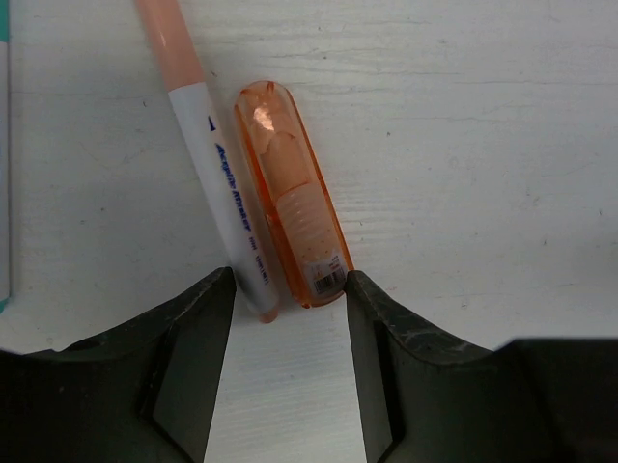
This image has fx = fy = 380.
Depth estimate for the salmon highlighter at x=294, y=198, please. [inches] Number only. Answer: 5.2
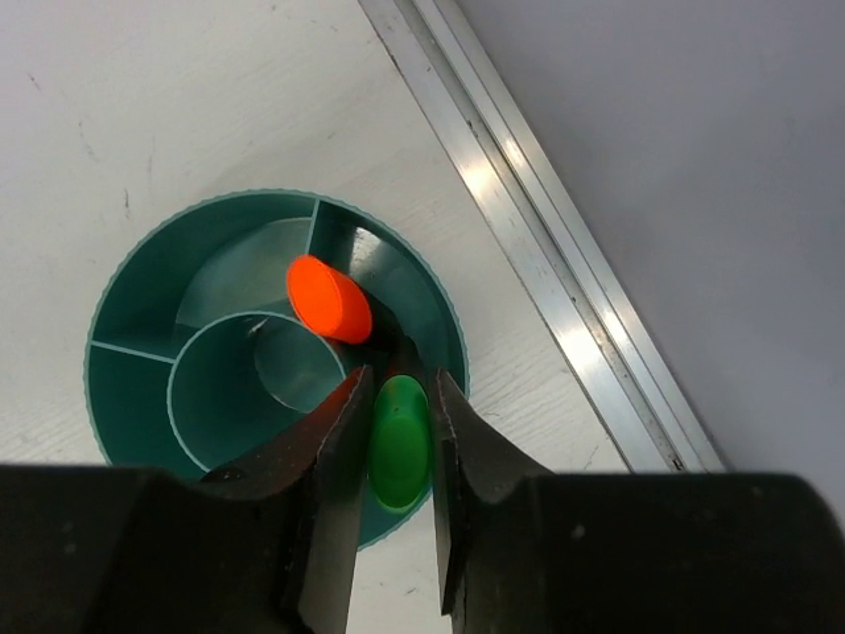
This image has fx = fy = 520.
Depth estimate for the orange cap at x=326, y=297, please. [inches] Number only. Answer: 6.6
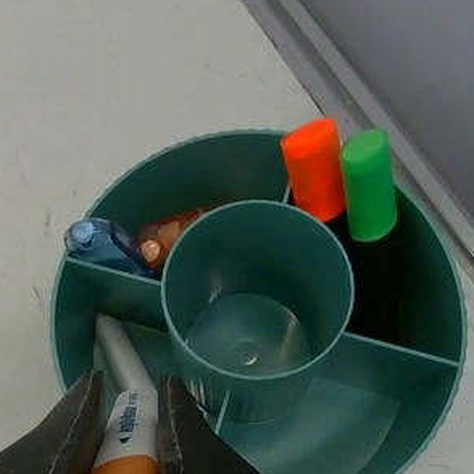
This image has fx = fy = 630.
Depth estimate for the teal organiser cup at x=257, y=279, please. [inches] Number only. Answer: 11.0
